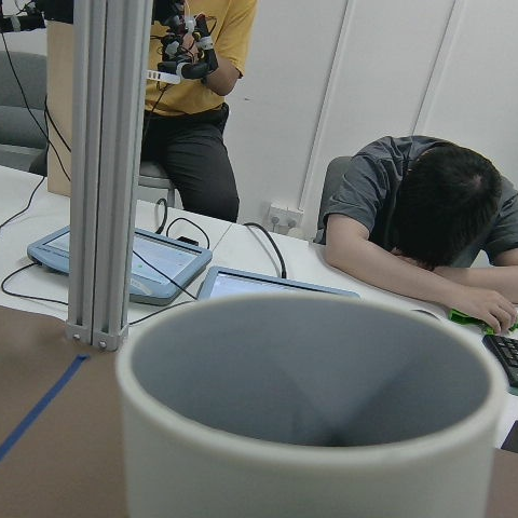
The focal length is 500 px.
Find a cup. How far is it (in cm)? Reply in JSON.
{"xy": [272, 405], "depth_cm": 14.7}
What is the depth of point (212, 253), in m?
1.021
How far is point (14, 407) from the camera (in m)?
0.491
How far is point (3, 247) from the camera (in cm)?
96.5
